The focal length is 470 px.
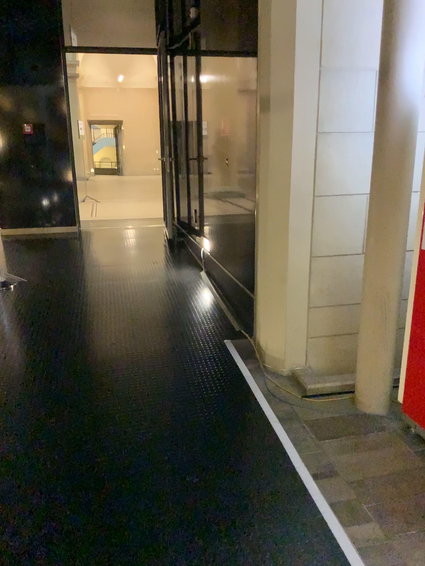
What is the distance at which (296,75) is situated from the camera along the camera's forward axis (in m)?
2.83

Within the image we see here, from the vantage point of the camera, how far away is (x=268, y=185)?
3066 mm

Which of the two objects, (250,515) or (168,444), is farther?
(168,444)

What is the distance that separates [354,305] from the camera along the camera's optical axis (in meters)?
3.34

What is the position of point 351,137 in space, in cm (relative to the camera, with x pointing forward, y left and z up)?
(301, -90, 90)

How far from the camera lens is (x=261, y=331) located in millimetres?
3412

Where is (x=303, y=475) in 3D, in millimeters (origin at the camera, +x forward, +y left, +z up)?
(2213, -432, -936)

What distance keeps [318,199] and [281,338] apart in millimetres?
980

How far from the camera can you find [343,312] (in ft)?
10.9

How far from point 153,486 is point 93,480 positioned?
11.2 inches

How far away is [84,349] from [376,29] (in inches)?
112

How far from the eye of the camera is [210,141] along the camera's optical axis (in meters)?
4.17

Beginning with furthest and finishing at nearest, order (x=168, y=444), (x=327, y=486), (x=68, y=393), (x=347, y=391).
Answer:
(x=347, y=391), (x=68, y=393), (x=168, y=444), (x=327, y=486)

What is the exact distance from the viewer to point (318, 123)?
2.94 meters

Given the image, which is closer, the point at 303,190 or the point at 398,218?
the point at 398,218

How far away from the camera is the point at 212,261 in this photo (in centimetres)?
482

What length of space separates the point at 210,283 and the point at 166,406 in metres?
2.09

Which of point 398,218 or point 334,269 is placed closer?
point 398,218

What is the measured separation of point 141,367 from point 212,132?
2169mm

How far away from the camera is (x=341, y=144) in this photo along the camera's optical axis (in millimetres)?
3004

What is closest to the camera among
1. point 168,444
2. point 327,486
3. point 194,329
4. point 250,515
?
point 250,515

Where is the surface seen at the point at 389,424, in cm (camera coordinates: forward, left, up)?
(274, -104, -86)

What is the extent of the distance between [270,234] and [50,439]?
180cm
